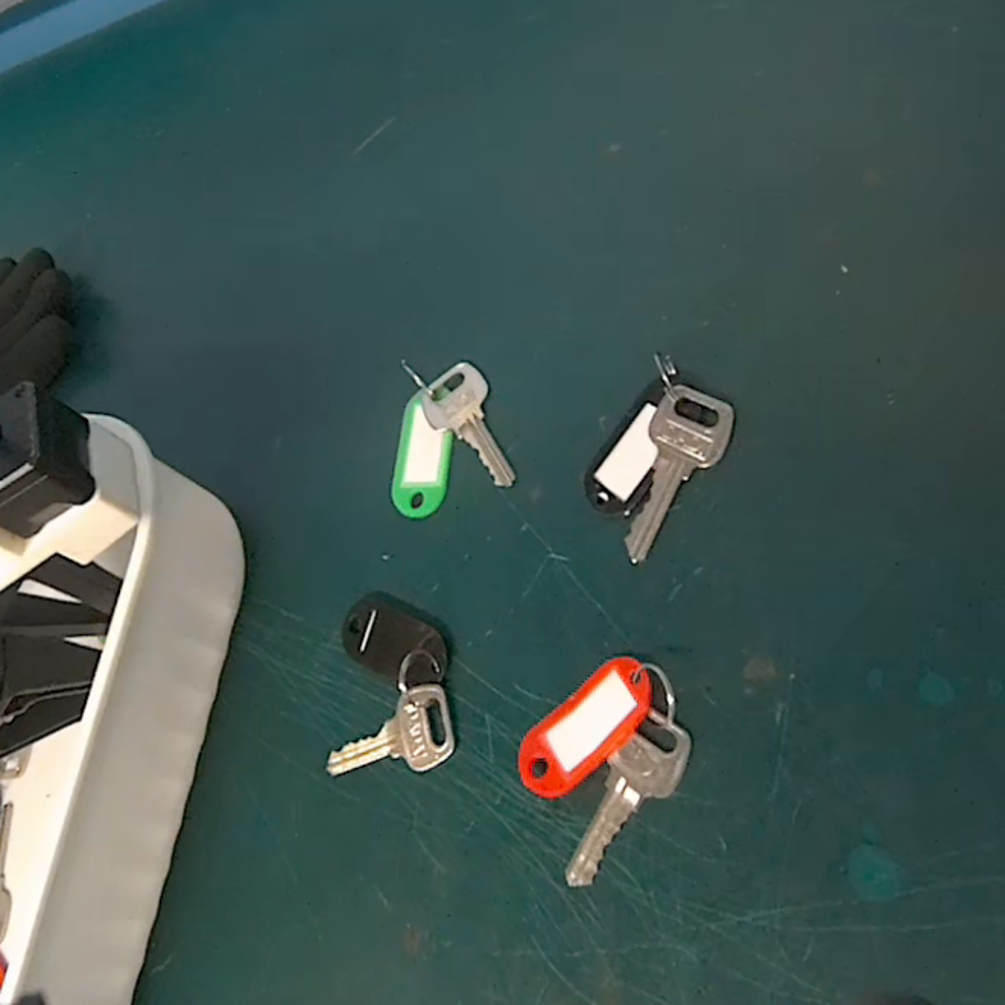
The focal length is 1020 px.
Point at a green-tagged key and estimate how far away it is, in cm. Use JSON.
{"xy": [420, 447], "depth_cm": 38.4}
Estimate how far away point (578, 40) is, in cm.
41.0
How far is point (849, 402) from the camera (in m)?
0.301
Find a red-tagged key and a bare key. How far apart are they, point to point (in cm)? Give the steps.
Red-tagged key: pixel (583, 732), depth ≈ 31.0 cm
Bare key: pixel (694, 421), depth ≈ 32.5 cm
Gap in the image plane ≈ 9.6 cm
Depth gap = 32.5 − 31.0 = 1.5 cm
Straight-line distance = √(gap in the image plane² + depth gap²) = √(9.6² + 1.5²) = 9.7 cm
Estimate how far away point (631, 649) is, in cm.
31.4
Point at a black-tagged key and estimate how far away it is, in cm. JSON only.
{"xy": [389, 637], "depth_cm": 36.4}
